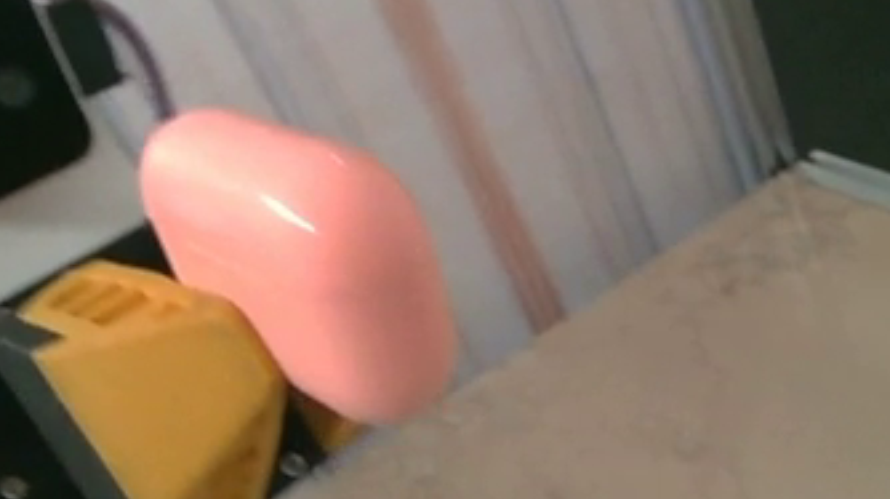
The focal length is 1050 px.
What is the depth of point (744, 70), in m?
0.91
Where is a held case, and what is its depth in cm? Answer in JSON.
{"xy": [302, 260], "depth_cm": 14.0}
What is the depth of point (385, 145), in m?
0.81
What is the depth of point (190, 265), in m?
0.17
